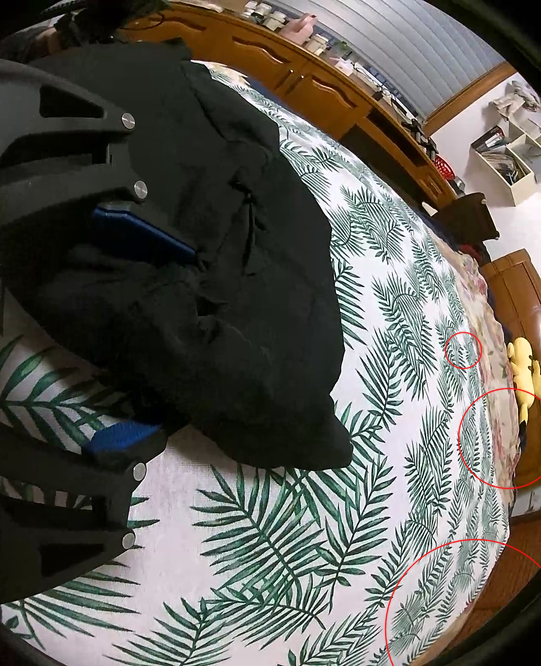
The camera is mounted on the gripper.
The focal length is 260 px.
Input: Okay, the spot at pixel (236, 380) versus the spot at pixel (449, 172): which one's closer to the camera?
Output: The spot at pixel (236, 380).
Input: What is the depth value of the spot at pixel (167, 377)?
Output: 8 centimetres.
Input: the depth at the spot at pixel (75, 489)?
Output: 4 centimetres.
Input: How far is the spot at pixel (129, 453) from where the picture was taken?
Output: 6 centimetres.
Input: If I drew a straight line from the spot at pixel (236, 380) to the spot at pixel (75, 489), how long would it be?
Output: 7 centimetres.
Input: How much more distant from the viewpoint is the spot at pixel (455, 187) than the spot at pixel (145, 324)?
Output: 128 centimetres.
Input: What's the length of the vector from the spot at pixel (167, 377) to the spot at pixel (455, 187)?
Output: 227 centimetres.
